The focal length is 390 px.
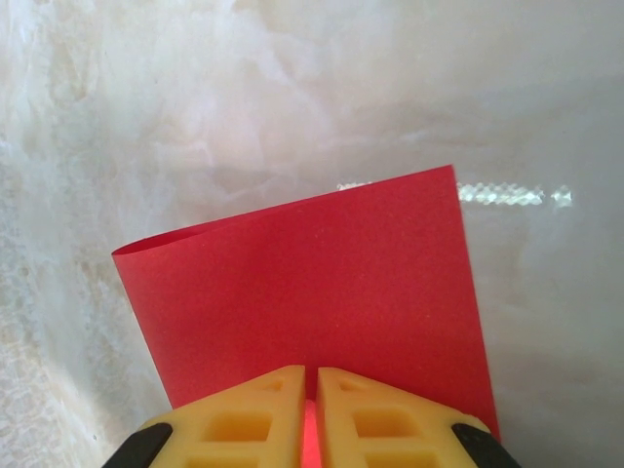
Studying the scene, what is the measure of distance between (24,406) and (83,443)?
4.60 inches

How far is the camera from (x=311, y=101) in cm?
8.1

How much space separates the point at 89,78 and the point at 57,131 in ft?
0.136

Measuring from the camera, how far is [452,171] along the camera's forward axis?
0.066 m

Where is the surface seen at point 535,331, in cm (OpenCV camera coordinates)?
(3.7, 1.5, 6.2)

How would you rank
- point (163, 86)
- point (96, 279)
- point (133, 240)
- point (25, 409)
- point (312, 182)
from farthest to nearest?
point (25, 409)
point (96, 279)
point (133, 240)
point (163, 86)
point (312, 182)

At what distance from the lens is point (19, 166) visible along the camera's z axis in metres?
0.206

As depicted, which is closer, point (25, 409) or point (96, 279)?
point (96, 279)

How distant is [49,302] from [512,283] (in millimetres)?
239

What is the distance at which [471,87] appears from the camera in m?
0.062

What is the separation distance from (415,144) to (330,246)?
0.027 meters

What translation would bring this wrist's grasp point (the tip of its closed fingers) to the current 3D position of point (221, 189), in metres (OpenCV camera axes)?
(-0.025, -0.049, 0.011)

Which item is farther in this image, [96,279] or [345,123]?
[96,279]

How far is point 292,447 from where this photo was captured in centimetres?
6.0

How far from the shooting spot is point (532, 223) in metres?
0.060

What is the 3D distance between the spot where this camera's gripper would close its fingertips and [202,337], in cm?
3.8

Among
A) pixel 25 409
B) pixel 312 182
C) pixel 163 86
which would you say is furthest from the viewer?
pixel 25 409

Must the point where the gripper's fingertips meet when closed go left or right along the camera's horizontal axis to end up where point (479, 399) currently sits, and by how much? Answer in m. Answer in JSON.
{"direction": "right", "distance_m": 0.030}

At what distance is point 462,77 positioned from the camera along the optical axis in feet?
0.205

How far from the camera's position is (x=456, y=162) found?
0.214 ft

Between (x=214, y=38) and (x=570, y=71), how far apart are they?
0.079 meters

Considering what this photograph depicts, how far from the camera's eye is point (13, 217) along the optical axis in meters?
0.229

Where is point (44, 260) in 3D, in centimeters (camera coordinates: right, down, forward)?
(-14.6, 1.2, 20.7)

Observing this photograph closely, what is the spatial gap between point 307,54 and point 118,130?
0.086 metres

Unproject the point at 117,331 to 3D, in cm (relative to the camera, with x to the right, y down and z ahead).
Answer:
(-8.4, 4.0, 16.4)

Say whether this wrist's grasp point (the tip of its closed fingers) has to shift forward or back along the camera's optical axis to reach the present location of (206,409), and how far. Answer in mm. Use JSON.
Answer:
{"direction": "back", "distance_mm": 25}

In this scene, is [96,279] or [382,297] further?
[96,279]
